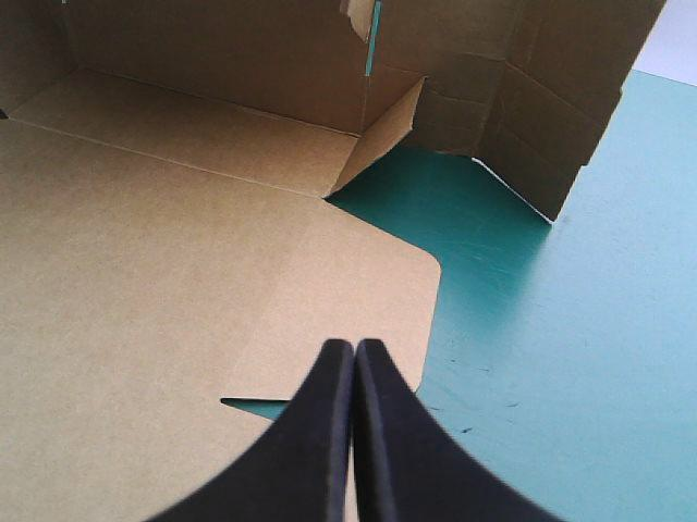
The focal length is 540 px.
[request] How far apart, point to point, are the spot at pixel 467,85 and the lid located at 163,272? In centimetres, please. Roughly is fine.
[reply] about 27 centimetres
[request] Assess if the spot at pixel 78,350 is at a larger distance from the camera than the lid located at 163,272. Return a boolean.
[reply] false
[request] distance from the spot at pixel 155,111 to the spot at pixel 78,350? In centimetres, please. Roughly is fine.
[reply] about 25 centimetres
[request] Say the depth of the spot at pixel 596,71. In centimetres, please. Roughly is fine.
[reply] about 34 centimetres
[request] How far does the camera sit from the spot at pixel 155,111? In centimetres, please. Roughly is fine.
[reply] about 48 centimetres
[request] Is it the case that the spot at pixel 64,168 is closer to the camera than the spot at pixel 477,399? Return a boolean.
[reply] false
